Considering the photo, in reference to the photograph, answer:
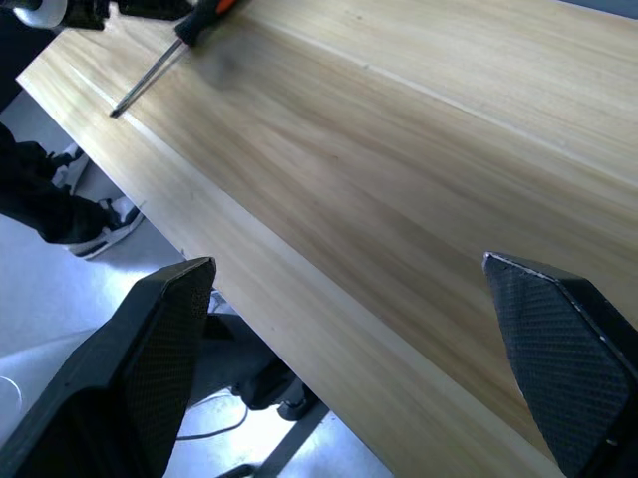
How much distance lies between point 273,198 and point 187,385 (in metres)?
0.199

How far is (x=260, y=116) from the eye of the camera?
0.305 meters

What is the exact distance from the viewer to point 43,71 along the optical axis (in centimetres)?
44.7

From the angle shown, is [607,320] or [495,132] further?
[495,132]

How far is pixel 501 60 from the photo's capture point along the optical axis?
0.249 meters

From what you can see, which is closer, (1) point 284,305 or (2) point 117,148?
(1) point 284,305

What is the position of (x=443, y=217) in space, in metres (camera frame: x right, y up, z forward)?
(0.076, 0.012, 0.226)

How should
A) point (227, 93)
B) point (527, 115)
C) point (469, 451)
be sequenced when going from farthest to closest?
point (227, 93) → point (527, 115) → point (469, 451)

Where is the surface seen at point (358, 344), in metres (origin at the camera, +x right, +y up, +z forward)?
(0.026, -0.059, 0.218)

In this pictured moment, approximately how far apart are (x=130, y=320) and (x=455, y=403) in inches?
6.82

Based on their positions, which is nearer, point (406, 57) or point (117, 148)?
point (406, 57)

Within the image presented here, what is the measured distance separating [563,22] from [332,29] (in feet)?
0.528

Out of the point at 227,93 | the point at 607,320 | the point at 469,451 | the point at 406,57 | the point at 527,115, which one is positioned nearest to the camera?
the point at 607,320

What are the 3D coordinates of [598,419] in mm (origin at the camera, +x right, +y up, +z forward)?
(46, -29, 63)

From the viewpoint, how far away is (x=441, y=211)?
8.94 inches

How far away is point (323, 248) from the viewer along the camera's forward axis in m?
0.245

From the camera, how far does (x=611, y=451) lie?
0.199 ft

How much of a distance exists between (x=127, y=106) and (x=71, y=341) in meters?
0.216

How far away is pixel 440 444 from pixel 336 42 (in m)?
0.282

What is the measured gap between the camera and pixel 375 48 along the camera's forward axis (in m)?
0.290

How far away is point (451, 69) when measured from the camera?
260 mm

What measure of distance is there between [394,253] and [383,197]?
0.037 metres

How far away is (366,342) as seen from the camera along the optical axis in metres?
0.217
